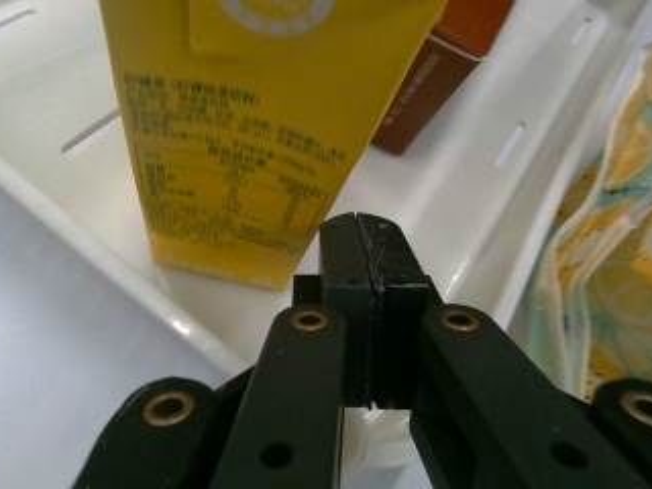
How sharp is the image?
Somewhat soft, with blurry small print.
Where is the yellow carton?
The yellow carton is in the white tray, next to a brown box.
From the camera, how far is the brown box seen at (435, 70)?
13.9 centimetres
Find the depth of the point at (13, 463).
10.7 centimetres
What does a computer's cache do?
It keeps frequently used data close at hand so it can be accessed faster.
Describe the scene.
A black gripper with closed jaws points toward a white plastic tray. A yellow carton with printed text and a table stands in the tray, with a brown box behind it. Something with a yellow and teal pattern lies to the right.
